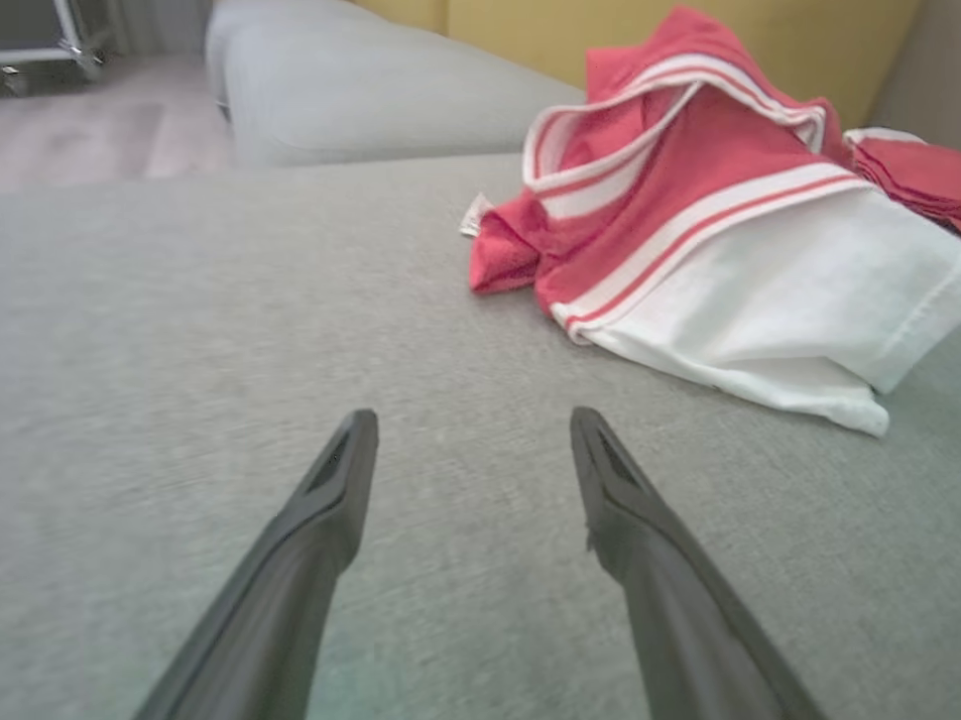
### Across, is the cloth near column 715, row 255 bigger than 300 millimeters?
No

